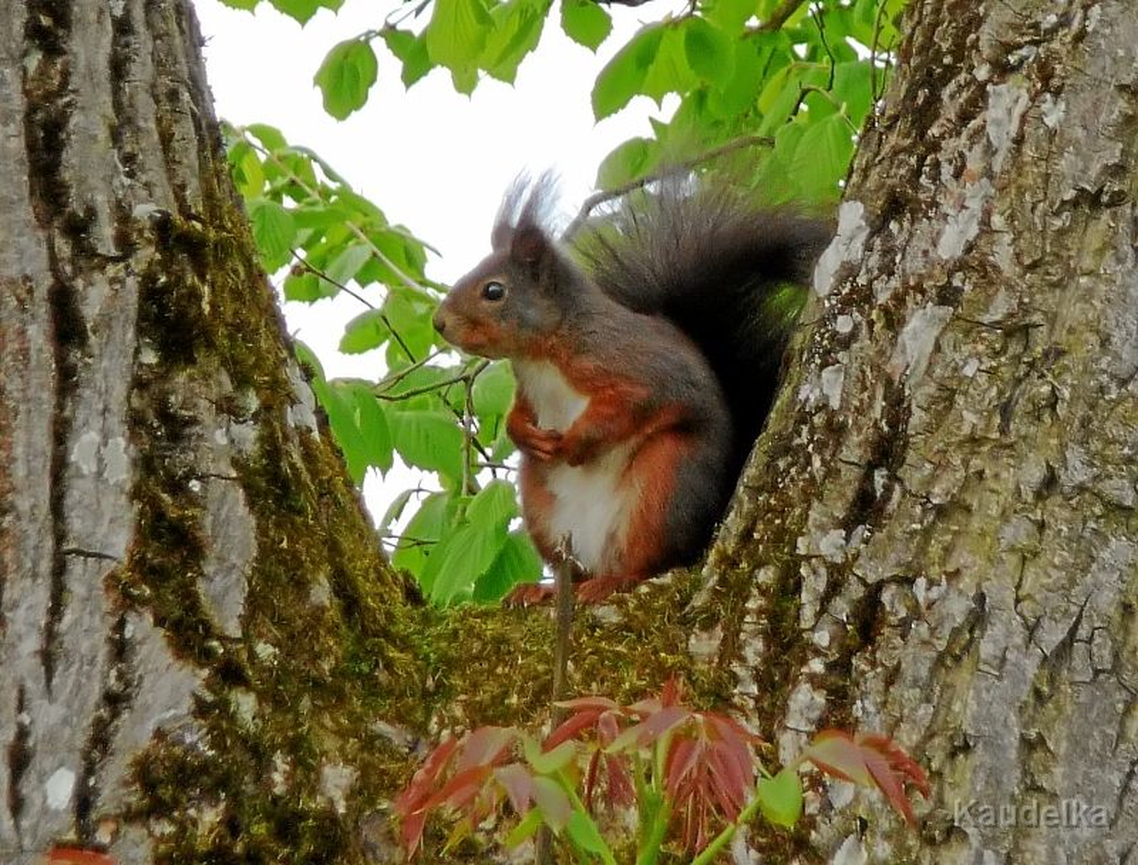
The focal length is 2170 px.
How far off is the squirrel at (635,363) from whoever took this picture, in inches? 37 in
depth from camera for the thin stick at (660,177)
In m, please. 0.98 m
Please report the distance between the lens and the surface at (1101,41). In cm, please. 72 cm
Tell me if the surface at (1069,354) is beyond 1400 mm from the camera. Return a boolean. False
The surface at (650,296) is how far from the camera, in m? 1.01 m
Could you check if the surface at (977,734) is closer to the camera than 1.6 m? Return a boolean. True
